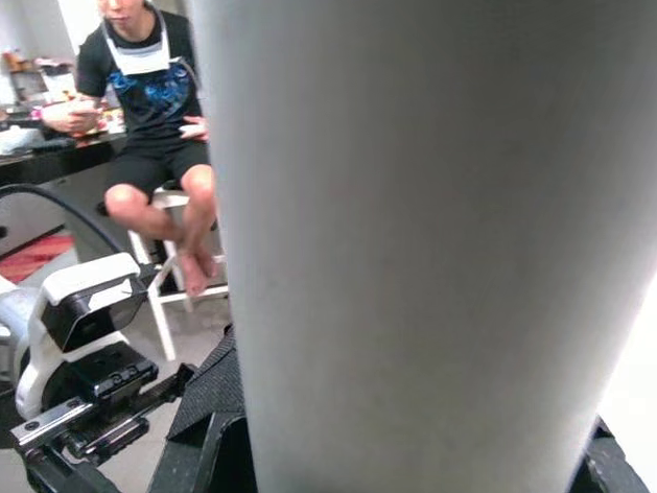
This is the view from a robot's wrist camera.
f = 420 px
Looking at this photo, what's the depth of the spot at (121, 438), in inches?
9.0 in
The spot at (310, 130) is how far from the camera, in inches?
1.7 in
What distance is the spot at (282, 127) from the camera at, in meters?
0.044 m
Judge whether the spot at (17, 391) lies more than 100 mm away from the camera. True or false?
True
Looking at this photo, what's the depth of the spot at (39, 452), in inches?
8.1 in
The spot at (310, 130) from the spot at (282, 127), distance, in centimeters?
0.3 cm
